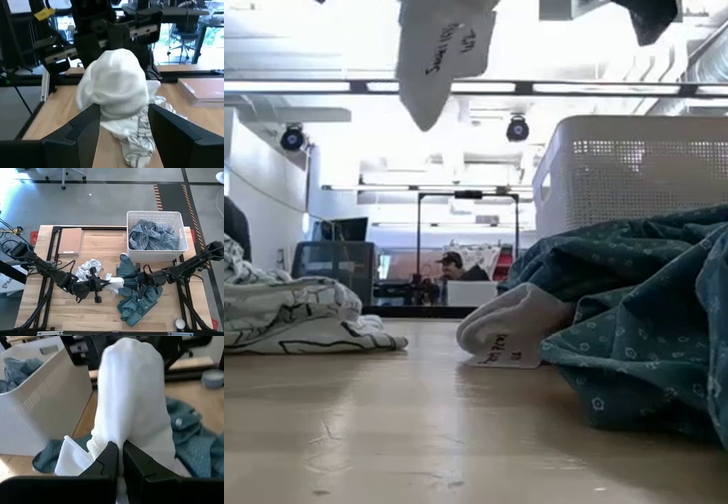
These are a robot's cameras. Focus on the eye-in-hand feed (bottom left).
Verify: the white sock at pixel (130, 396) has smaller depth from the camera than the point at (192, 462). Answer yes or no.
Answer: Yes
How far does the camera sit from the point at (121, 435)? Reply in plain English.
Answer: The point at (121, 435) appears at a camera distance of 10.2 cm.
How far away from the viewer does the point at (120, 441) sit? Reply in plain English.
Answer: The point at (120, 441) lies at roughly 10.0 cm from the camera.
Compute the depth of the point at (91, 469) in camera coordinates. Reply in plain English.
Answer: Along the camera's viewing axis, the point at (91, 469) is 6.4 cm out.
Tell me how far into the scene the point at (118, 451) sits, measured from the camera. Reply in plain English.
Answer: From the lens, the point at (118, 451) is about 8.7 cm away.
